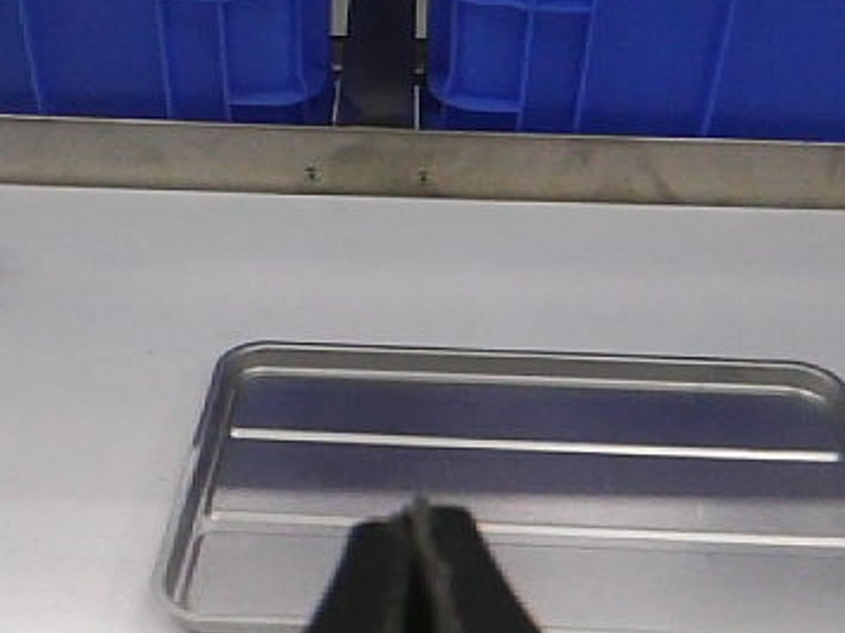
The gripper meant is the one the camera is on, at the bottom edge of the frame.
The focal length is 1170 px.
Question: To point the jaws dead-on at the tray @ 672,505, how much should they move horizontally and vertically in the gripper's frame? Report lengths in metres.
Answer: Move the gripper 0.088 metres right and 0.136 metres down.

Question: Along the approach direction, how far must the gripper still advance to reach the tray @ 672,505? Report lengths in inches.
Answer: 9.6 inches.

